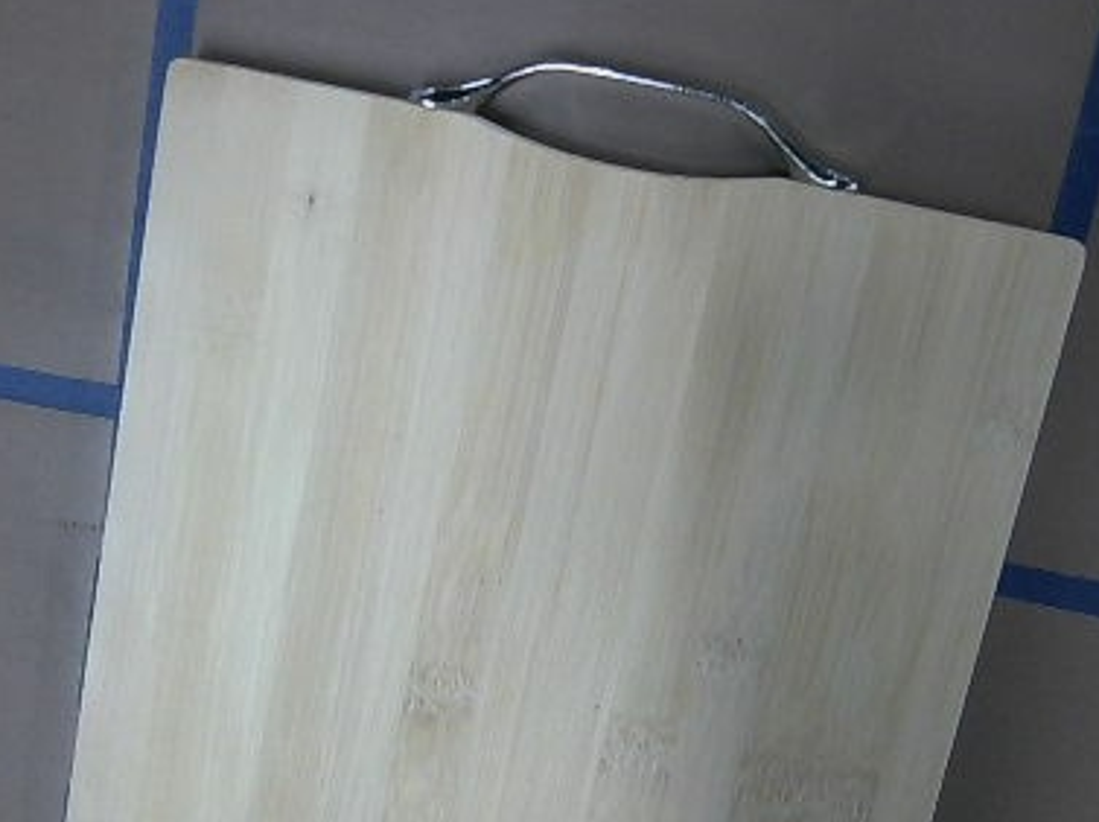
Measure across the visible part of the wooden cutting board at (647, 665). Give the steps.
Physical size ~ 24.0 cm
Opposite edges: (104, 554), (955, 728)
Apparent size = sqrt((955 - 104)**2 + (728 - 554)**2) = 869 px
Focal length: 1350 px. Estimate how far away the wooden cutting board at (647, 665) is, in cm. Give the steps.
Depth = focal length * physical size / apparent size = 1350 * 24.0 / 869 = 37.3 cm
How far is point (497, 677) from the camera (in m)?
0.37
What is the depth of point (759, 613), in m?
0.36
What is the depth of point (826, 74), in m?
0.35
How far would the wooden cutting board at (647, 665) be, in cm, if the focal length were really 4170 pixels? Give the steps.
Depth = focal length * physical size / apparent size = 4170 * 24.0 / 869 = 115.2 cm
